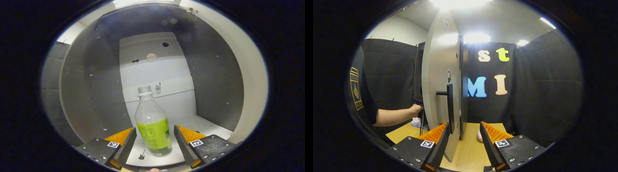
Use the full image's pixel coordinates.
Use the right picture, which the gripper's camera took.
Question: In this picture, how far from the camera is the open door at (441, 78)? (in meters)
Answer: ~0.189 meters

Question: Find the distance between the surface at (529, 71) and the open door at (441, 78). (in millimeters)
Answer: ~1058 millimeters

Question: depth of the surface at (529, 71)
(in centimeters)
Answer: ~73.7 centimeters

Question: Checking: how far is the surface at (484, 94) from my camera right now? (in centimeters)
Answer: ~97.3 centimeters

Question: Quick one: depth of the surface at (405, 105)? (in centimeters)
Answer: ~71.6 centimeters

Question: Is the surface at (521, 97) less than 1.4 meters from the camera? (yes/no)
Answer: yes

